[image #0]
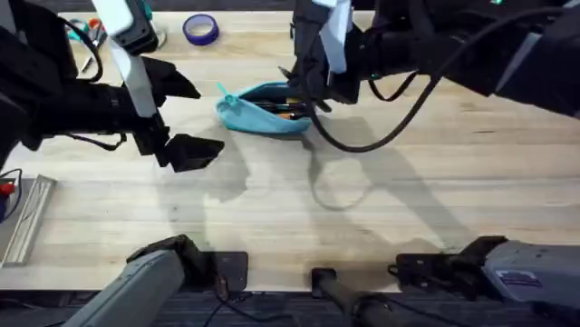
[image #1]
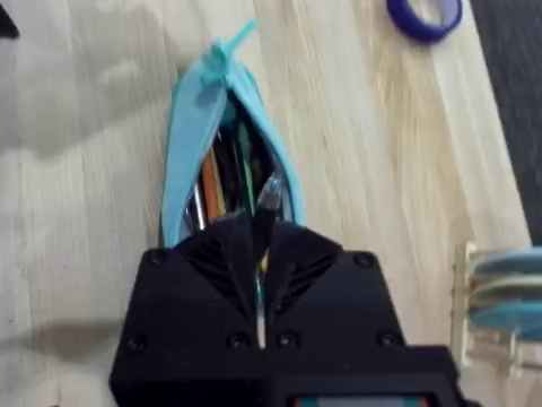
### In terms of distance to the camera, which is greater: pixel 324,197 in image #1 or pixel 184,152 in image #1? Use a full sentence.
For pixel 324,197 in image #1 versus pixel 184,152 in image #1, the deeper object is pixel 324,197 in image #1.

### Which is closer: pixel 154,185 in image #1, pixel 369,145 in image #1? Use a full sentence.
Between pixel 154,185 in image #1 and pixel 369,145 in image #1, the one that comes first in depth is pixel 154,185 in image #1.

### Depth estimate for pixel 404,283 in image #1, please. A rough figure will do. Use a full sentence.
Judging by eye, pixel 404,283 in image #1 is 0.44 m from the camera.

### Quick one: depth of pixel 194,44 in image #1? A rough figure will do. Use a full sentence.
Seen from the camera, pixel 194,44 in image #1 lies at a depth of 0.40 m.

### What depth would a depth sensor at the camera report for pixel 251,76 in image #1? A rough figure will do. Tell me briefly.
Pixel 251,76 in image #1 sits 0.39 m from the camera.

